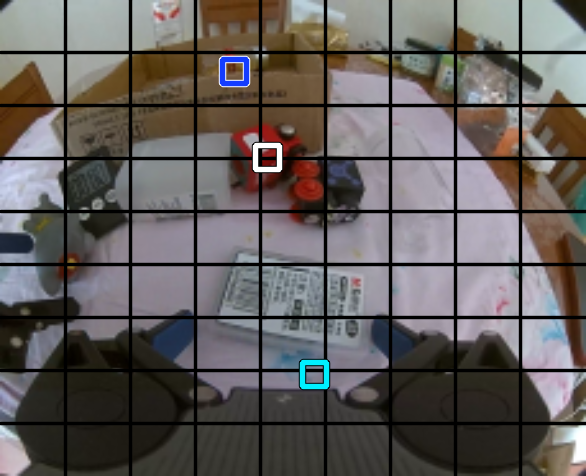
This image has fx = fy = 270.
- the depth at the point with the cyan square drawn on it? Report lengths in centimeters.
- Seen from the camera, the point with the cyan square drawn on it lies at a depth of 13.3 cm.
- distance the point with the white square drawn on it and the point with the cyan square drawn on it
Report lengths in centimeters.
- As the crow flies, the point with the white square drawn on it to the point with the cyan square drawn on it is 12.8 cm.
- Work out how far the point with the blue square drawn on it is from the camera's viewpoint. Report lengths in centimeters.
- The scene depth at the point with the blue square drawn on it is 30.7 cm.
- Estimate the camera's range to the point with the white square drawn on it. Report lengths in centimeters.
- The range from the camera to the point with the white square drawn on it is 16.1 cm.
